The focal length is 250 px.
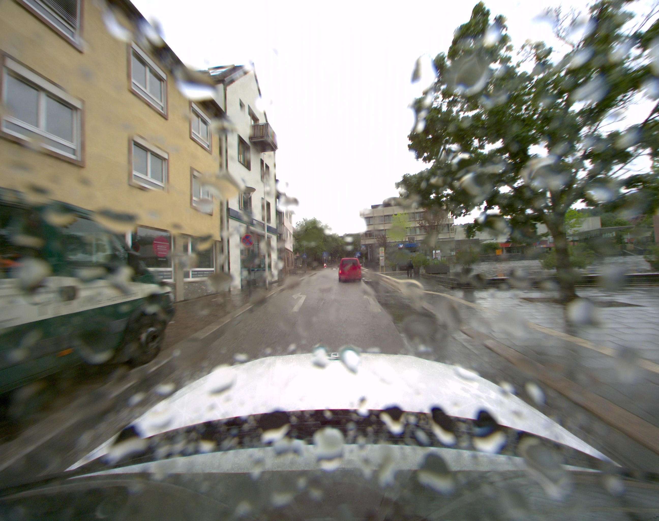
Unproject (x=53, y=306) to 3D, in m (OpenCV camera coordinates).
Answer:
(-2.90, 0.49, 2.55)

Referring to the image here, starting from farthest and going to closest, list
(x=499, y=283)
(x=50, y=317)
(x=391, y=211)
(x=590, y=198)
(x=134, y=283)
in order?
(x=391, y=211), (x=499, y=283), (x=590, y=198), (x=134, y=283), (x=50, y=317)

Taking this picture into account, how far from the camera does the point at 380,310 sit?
7669 mm

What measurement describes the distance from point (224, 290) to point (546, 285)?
16.1 metres

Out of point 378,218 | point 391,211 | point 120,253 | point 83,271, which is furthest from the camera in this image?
point 378,218

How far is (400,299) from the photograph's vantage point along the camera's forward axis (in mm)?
9833

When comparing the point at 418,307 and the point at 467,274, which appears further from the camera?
the point at 467,274

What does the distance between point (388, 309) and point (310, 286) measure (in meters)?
8.84

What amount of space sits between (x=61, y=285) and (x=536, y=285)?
15.0 metres

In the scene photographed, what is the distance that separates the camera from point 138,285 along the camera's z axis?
3.65 meters

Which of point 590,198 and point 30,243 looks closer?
point 30,243

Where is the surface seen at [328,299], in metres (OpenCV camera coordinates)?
(-0.21, 1.62, 10.10)

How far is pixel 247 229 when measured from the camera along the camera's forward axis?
16.5m

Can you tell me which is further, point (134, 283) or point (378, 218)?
point (378, 218)

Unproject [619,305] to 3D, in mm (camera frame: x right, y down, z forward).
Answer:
(7510, 1205, 6489)

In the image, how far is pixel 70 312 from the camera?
2695mm

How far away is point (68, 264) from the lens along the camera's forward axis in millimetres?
2738

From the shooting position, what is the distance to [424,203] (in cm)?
1031

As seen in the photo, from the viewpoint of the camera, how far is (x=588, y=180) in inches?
268

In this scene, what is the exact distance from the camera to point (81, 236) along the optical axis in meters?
2.76

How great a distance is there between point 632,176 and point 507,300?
15.3 feet

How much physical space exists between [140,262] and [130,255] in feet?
0.87

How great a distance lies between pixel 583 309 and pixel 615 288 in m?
7.04
